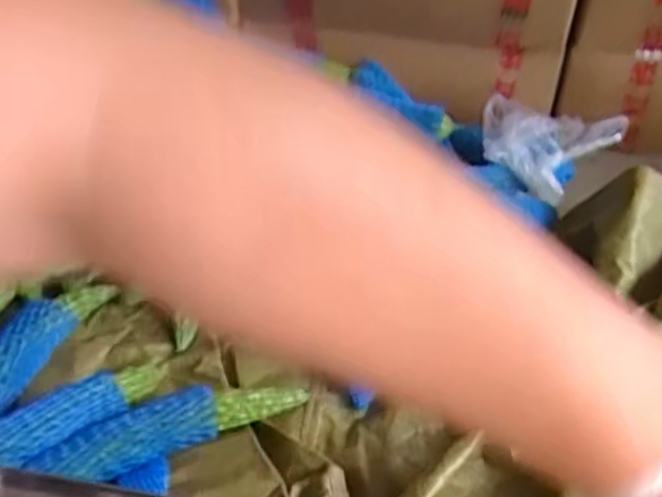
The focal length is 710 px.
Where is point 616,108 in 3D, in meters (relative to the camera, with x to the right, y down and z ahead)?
(0.431, -0.212, 1.076)

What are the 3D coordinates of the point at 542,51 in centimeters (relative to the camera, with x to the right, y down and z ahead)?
(30.5, -28.4, 102.6)

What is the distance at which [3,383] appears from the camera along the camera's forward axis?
744 mm

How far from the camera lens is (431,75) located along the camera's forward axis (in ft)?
3.392

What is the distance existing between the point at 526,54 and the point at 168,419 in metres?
0.714

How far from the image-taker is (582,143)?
1.055m

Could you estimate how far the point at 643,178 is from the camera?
857 millimetres

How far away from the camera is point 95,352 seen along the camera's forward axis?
0.844m

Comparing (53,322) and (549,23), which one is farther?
(549,23)

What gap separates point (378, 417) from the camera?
2.474 feet

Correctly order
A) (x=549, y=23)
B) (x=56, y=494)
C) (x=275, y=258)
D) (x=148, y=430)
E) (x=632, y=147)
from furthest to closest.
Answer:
(x=632, y=147), (x=549, y=23), (x=148, y=430), (x=56, y=494), (x=275, y=258)

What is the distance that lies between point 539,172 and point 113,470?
67.7cm

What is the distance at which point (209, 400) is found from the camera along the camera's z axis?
72.4cm

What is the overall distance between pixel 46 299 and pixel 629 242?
27.18 inches

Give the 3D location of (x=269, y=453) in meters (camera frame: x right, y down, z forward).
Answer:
(-0.062, 0.206, 0.711)

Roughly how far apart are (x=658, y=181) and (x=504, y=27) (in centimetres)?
30.8

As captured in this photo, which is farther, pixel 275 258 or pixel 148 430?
pixel 148 430

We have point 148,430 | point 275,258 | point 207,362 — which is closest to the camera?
point 275,258

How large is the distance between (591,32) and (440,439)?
61.8cm

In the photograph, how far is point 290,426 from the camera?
2.460ft

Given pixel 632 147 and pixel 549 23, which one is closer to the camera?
pixel 549 23

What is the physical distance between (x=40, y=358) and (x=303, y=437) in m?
0.305

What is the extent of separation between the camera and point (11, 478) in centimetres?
58.0
